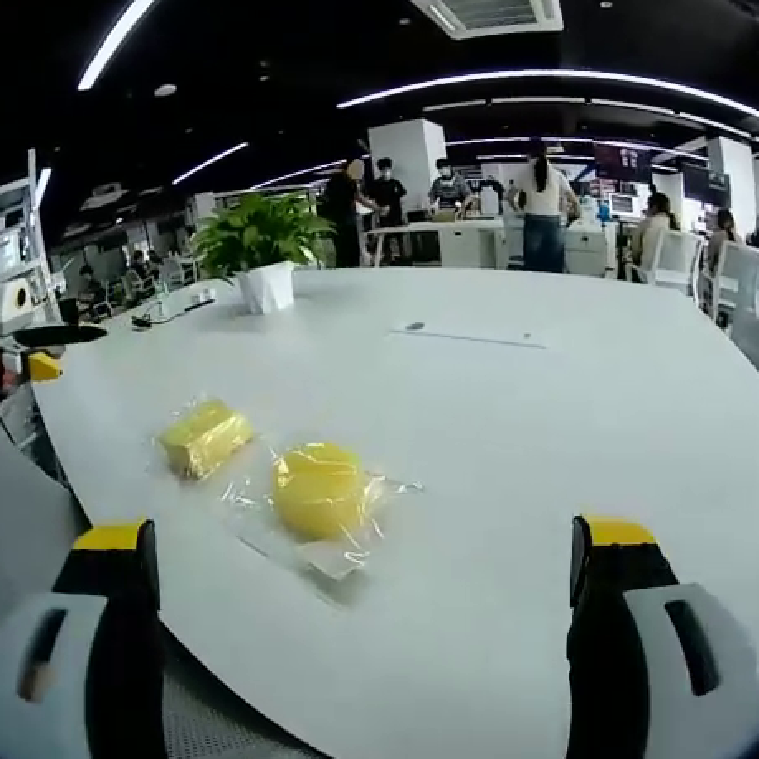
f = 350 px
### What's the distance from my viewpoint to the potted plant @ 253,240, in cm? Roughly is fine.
The depth is 75 cm.

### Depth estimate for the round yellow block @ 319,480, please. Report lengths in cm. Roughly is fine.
Looks like 27 cm.

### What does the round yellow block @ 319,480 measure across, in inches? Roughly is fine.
My estimate is 3 in.

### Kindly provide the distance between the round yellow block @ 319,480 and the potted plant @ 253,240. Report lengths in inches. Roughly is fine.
~26 in

